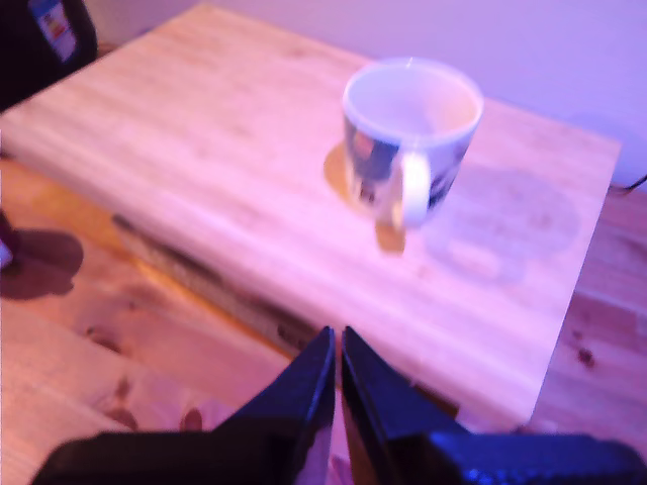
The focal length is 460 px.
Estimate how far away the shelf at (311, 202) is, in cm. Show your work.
Actual size ≈ 47.6 cm
Opposite edges: (21, 104), (572, 290)
Size in the image = sqrt((572 - 21)^2 + (290 - 104)^2) = 582 px
Depth = focal length * actual size / size in the image = 460 * 47.6 / 582 = 37.6 cm
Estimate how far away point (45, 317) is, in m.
0.433
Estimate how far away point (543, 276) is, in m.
0.308
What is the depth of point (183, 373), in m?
0.402
